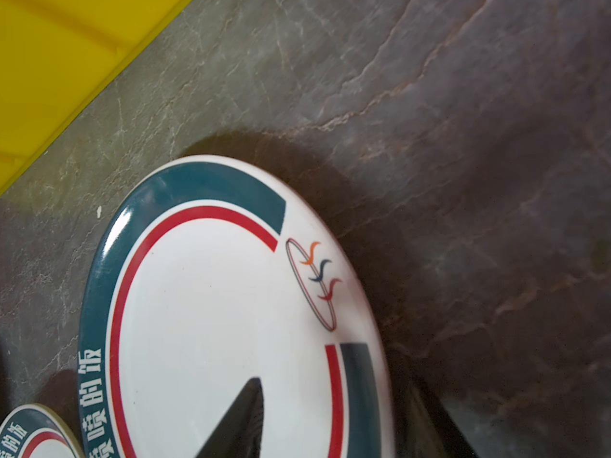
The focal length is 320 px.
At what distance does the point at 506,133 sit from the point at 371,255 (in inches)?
2.24

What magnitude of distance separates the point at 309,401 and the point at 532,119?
0.377ft

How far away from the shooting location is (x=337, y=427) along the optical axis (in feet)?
0.372

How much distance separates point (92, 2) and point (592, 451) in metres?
0.252

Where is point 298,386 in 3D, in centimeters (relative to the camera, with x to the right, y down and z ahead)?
(-0.2, 5.5, 12.5)

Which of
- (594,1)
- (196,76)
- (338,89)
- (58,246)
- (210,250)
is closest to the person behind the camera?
(594,1)

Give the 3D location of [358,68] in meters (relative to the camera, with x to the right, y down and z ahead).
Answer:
(0.021, -0.058, 0.122)

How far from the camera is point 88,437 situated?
0.186m

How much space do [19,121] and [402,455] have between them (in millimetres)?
292

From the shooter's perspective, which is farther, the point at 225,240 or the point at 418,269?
the point at 225,240

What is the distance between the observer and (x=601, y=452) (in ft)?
0.263

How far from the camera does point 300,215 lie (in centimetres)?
11.0

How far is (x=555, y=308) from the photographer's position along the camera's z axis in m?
0.086

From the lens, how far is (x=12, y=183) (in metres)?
0.306

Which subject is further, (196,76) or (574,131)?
(196,76)

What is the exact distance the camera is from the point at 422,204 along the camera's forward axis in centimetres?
10.7

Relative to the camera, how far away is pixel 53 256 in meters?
0.257

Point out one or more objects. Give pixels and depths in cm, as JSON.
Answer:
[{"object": "teal-banded plate", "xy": [213, 313], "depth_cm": 15.2}]
